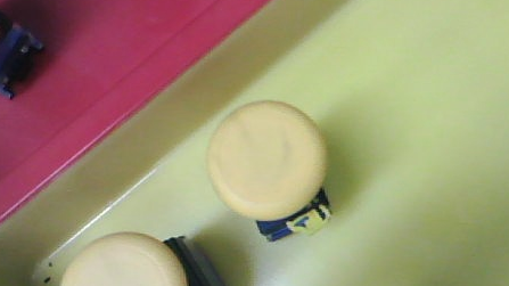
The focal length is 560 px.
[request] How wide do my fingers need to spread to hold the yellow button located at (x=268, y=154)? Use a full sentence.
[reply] Edge to edge, the yellow button located at (x=268, y=154) spans 0.038 metres.
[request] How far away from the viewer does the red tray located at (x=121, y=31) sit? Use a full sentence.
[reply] The red tray located at (x=121, y=31) has a depth from the camera of 0.263 metres.
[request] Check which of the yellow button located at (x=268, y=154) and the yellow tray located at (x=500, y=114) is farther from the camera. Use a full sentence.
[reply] Given the yellow button located at (x=268, y=154) and the yellow tray located at (x=500, y=114), the farther one from the lens is the yellow tray.
